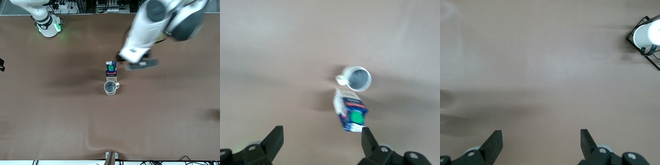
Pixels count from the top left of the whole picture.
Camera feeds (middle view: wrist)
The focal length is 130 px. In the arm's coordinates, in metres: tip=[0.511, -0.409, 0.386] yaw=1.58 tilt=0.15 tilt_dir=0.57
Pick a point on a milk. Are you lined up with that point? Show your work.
Milk: at (351, 115)
Spot straight below the gripper: (321, 79)
Error right in the image ~ 0.082 m
Error up in the image ~ -0.074 m
Image right, in the arm's axes = (cos(yaw), sin(yaw)) = (cos(1.58), sin(1.58)) = (-0.009, 1.000)
Image up, in the arm's axes = (-sin(yaw), cos(yaw)) = (-1.000, -0.009)
Move = error right * image right + error up * image up = 0.082 * (-0.009, 1.000) + (-0.074) * (-1.000, -0.009) = (0.073, 0.083) m
Goal = tip + move = (0.511, -0.409) + (0.073, 0.083) = (0.584, -0.326) m
Length of the move = sqrt(0.073**2 + 0.083**2) = 0.111 m
Lined up (within 0.02 m)? 0.111 >= 0.02, so no
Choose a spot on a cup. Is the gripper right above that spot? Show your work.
Cup: at (357, 77)
Spot straight below the gripper: (321, 79)
Error right in the image ~ 0.147 m
Error up in the image ~ 0.003 m
Image right, in the arm's axes = (cos(yaw), sin(yaw)) = (cos(1.58), sin(1.58)) = (-0.009, 1.000)
Image up, in the arm's axes = (-sin(yaw), cos(yaw)) = (-1.000, -0.009)
Move = error right * image right + error up * image up = 0.147 * (-0.009, 1.000) + 0.003 * (-1.000, -0.009) = (-0.004, 0.147) m
Goal = tip + move = (0.511, -0.409) + (-0.004, 0.147) = (0.507, -0.262) m
Length of the move = sqrt((-0.004)**2 + 0.147**2) = 0.147 m
Lined up (within 0.02 m)? 0.147 >= 0.02, so no
